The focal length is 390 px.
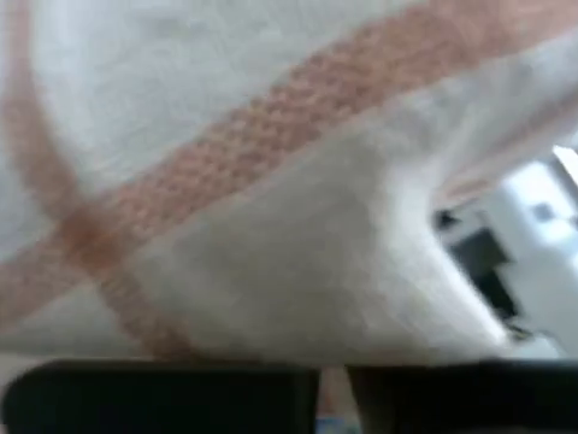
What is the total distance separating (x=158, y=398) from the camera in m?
0.036

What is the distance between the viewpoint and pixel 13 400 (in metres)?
0.036

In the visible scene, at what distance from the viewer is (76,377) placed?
34mm

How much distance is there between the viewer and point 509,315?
2.855 meters

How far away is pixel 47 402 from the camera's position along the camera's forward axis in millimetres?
35

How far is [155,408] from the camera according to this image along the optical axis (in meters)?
0.035

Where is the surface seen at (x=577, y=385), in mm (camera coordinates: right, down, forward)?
(26, 15, 36)

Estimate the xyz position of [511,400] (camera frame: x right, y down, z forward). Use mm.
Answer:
(20, 17, 35)

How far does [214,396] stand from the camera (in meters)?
0.035

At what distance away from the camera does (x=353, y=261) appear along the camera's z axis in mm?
58

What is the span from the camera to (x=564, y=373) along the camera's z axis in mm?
35
